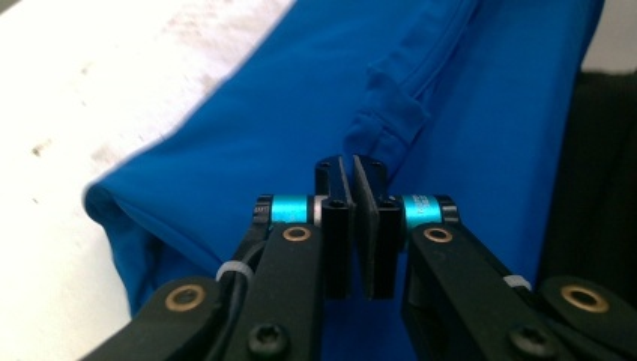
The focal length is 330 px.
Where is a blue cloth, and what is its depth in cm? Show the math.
Position in the image: (422, 84)
Endpoints: (121, 164), (561, 127)
Apparent size = √((561 - 121)² + (164 - 127)²) = 442 px
Actual size ≈ 20.0 cm
Depth = focal length × actual size / apparent size = 330 × 20.0 / 442 = 14.9 cm
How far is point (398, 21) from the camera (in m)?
0.195
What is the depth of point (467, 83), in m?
0.157
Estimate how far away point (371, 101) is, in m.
0.132
